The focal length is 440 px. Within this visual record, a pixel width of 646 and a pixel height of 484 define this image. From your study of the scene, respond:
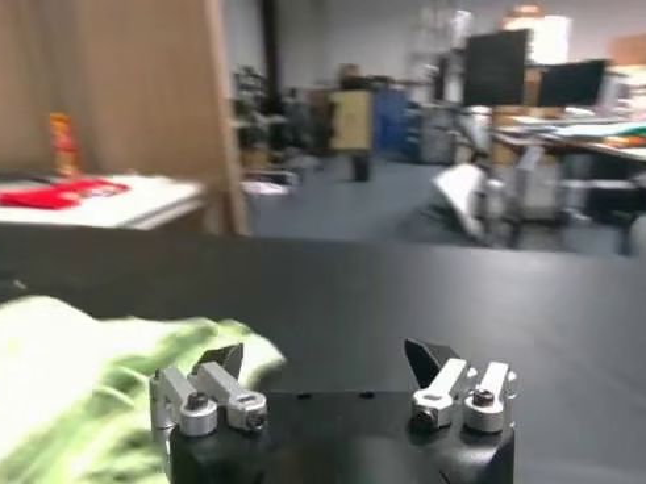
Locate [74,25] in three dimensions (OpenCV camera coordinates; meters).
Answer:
(-0.826, -0.717, 1.403)

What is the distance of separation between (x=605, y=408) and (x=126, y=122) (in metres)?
1.603

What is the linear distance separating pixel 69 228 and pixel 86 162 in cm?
100.5

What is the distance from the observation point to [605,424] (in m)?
0.288

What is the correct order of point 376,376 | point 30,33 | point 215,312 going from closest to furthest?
point 376,376, point 215,312, point 30,33

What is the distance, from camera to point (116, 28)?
140.7 cm

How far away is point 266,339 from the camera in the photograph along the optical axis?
15.20 inches

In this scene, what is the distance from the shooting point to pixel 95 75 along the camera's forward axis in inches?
57.51

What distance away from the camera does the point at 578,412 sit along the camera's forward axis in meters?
0.299

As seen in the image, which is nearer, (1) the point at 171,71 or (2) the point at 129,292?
(2) the point at 129,292

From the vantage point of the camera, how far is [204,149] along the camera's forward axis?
1541 mm

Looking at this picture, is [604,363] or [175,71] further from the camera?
[175,71]

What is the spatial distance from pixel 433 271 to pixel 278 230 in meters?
2.921

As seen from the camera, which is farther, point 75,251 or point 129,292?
point 75,251

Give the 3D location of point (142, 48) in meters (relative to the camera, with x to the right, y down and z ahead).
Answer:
(-0.606, -0.650, 1.431)

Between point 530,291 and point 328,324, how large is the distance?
0.740 feet

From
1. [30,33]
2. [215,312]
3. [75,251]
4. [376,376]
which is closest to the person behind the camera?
[376,376]

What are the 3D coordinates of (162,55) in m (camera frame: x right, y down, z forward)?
(-0.542, -0.626, 1.441)

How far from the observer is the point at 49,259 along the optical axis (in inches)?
22.78

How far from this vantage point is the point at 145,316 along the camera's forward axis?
430mm

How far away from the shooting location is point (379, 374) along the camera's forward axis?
0.340m

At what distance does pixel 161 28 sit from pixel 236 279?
49.13 inches

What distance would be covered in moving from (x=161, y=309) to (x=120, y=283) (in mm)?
97
